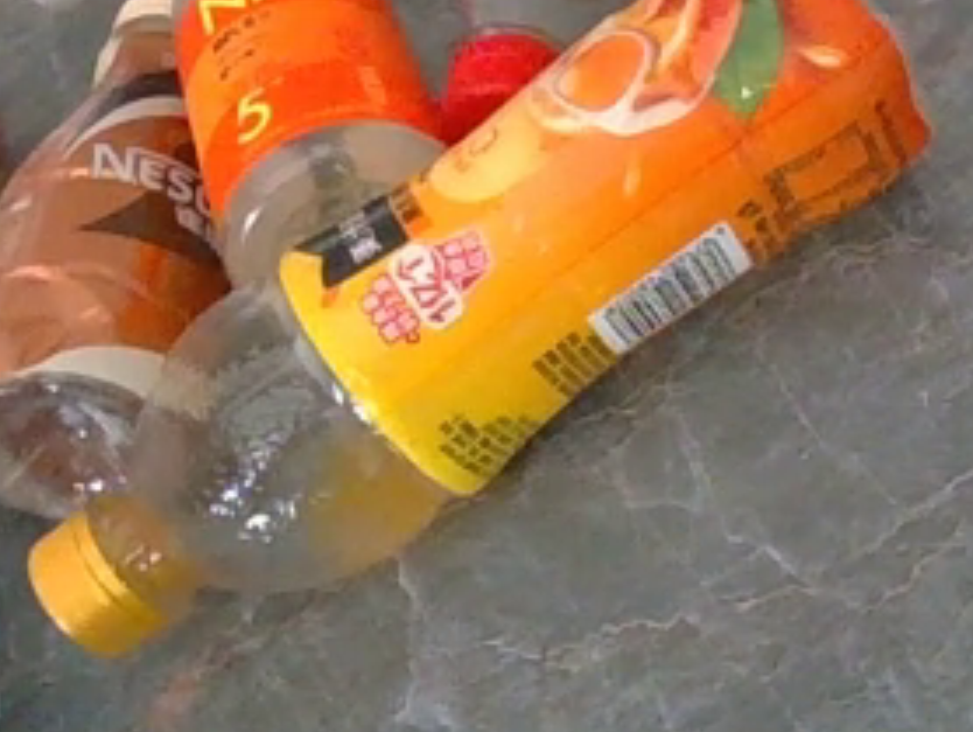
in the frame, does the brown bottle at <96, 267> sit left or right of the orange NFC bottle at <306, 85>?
Left.

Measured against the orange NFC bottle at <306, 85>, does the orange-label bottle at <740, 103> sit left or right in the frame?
Right.

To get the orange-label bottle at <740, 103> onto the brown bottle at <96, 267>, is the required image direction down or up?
Down.

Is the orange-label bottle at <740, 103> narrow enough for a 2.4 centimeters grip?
No.

